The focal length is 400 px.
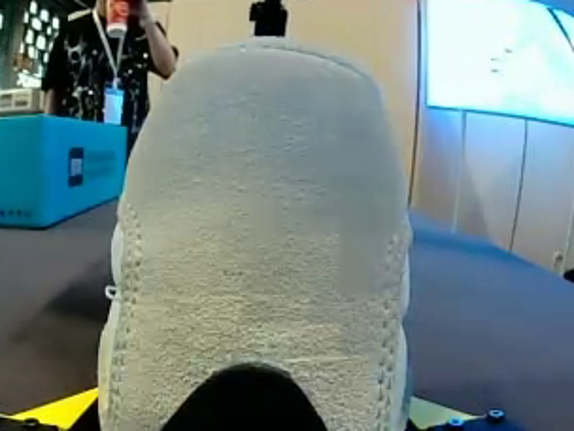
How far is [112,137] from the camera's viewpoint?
26.40 inches

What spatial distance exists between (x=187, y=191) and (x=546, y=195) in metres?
2.736

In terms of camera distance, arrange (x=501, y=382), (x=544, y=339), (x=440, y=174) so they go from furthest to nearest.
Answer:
(x=440, y=174)
(x=544, y=339)
(x=501, y=382)

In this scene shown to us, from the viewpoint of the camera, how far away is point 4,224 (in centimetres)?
41.4

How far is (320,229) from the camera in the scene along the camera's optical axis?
9.0cm

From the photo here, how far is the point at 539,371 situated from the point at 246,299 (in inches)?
8.30

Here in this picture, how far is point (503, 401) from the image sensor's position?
0.539 ft

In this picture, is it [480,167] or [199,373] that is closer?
[199,373]

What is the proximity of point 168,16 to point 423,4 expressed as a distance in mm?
1606

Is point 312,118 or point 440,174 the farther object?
point 440,174

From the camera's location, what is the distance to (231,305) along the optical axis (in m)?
0.084

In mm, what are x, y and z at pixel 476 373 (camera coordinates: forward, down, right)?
(193, 85, 108)

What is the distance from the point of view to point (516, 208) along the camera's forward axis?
89.82 inches

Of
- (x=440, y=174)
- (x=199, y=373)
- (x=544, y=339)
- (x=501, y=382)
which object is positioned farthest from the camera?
(x=440, y=174)

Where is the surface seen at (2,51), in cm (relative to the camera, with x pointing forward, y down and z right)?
(480.7, -274.2, -442.4)

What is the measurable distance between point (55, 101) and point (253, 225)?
147.2cm

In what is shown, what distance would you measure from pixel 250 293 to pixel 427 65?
217.9 cm

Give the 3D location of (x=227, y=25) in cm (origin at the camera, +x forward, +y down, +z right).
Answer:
(226.5, -118.4, -34.2)

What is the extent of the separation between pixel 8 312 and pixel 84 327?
0.059m

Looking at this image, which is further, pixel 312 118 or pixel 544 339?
pixel 544 339

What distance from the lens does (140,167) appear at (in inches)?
3.51

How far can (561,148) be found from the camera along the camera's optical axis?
83.80 inches

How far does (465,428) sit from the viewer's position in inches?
3.27
